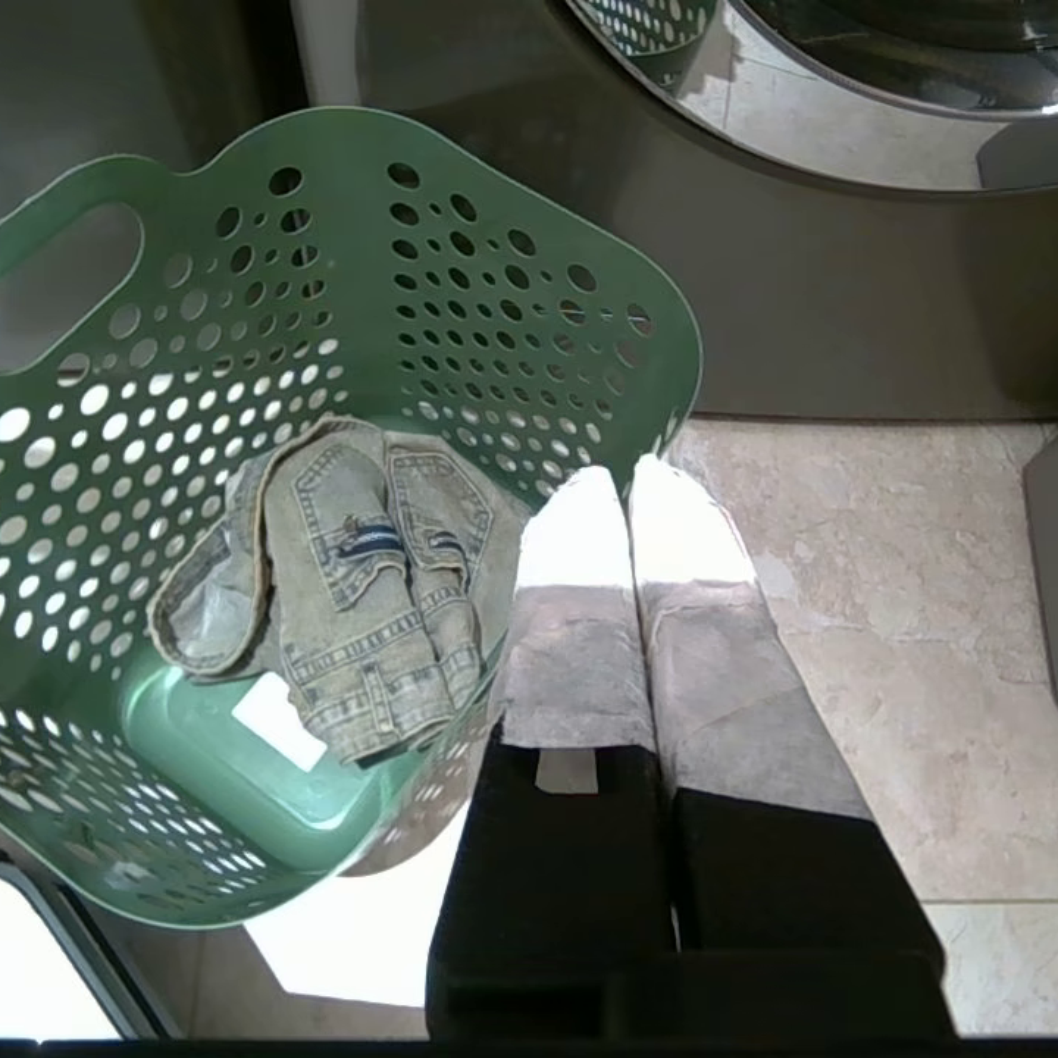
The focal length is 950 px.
Query: In this gripper camera view, is the denim garment at pixel (348, 575) too wide to fit between fingers that open to 330 mm?
Result: no
Query: Down or up: in the picture, where is the denim garment at pixel (348, 575) compared with the laundry basket at pixel (369, 284)?
Result: down
